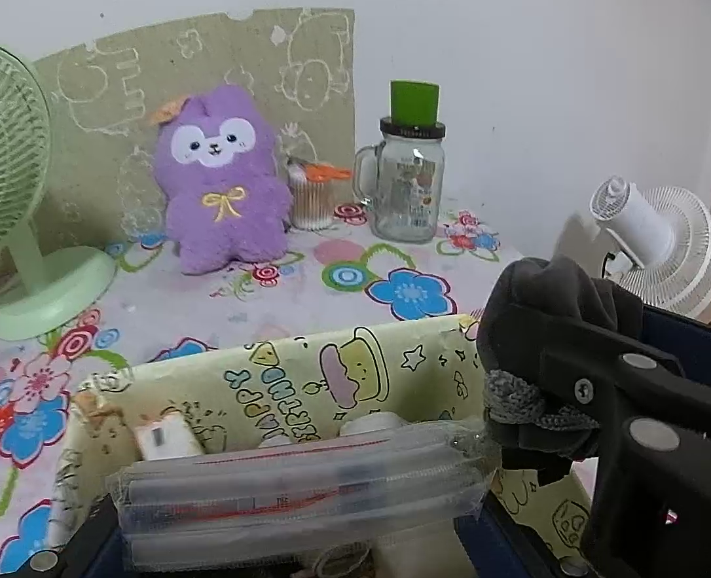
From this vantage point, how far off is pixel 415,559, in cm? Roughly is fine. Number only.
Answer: 13
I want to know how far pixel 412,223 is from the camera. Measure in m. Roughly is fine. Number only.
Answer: 0.46
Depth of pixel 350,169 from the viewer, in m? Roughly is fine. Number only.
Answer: 0.55
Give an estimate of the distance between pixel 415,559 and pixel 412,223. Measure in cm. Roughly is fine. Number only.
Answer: 37
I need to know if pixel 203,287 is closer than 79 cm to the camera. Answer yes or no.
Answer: yes
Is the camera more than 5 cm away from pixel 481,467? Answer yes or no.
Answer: yes
